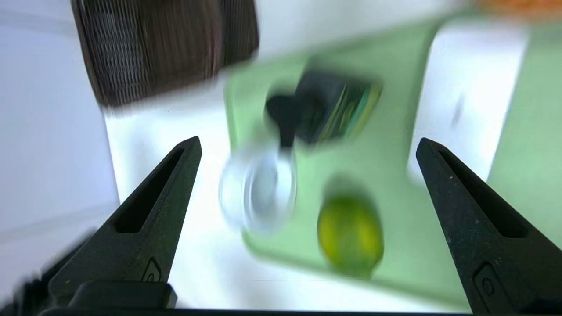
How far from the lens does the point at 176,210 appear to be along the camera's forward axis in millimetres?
95

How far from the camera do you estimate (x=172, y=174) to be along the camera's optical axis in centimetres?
9.5

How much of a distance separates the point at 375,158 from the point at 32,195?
0.65 m

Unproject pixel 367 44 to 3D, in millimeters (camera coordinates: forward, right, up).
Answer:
(286, 84, 116)

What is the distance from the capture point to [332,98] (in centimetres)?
21.0

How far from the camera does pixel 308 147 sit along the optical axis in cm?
22.7

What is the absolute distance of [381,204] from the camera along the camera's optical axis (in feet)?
0.99

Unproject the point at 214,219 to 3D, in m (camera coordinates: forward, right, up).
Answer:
(0.477, -0.115, -0.100)

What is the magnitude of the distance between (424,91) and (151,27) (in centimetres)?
45.2

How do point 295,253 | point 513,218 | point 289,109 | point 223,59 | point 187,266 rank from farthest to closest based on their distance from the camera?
point 187,266, point 295,253, point 223,59, point 289,109, point 513,218

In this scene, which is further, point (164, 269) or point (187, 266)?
point (187, 266)

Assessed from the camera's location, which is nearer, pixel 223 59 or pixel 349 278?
pixel 223 59

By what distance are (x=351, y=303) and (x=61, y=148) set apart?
63.9cm

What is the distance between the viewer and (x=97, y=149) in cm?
65.4

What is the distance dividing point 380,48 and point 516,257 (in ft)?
0.83

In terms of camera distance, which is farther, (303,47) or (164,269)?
(303,47)

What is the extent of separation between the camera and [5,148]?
52.9 centimetres

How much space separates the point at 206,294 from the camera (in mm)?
528

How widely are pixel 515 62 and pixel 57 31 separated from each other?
77.5 cm

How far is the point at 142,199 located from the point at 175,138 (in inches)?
17.73

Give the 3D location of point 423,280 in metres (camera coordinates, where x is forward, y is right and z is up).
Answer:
(0.289, 0.144, -0.123)

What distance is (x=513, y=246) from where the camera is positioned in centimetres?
6.9

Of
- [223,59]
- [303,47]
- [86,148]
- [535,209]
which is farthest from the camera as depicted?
[86,148]
